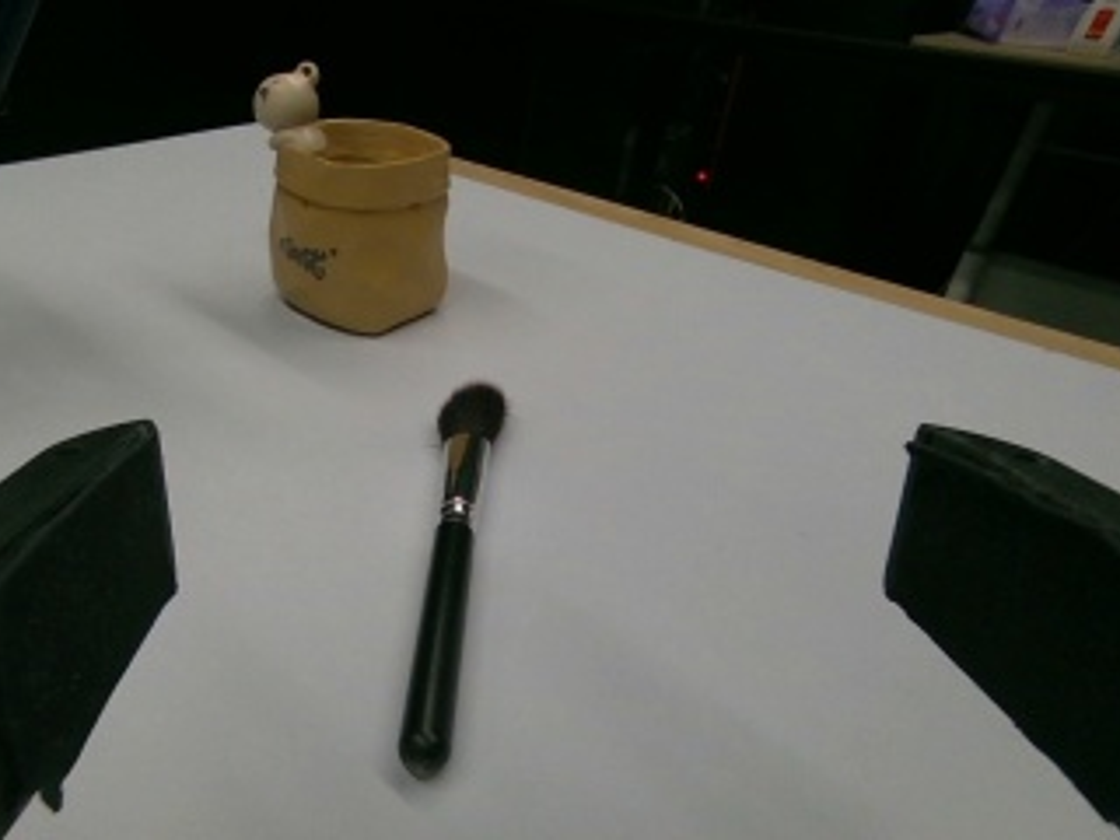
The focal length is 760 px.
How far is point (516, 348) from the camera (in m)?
0.339
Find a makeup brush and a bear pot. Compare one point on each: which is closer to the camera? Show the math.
Makeup brush: pixel (449, 561), depth ≈ 20.6 cm
Bear pot: pixel (358, 218), depth ≈ 31.2 cm
Compare the depths: 20.6 < 31.2
Answer: makeup brush
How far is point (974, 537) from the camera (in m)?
0.080
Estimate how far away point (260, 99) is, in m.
0.314
